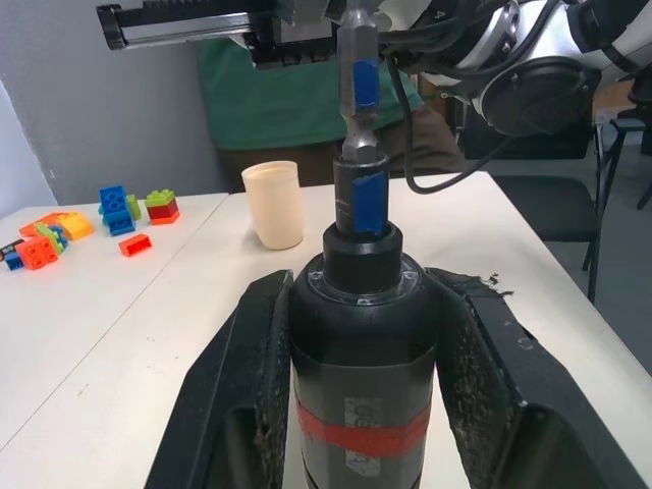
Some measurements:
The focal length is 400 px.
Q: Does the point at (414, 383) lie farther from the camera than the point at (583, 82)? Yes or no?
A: no
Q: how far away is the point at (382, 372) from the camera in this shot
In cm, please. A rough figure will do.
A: 8 centimeters
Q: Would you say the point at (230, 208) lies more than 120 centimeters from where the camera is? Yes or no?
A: no
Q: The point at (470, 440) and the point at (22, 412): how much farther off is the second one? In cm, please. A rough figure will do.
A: 22 centimeters
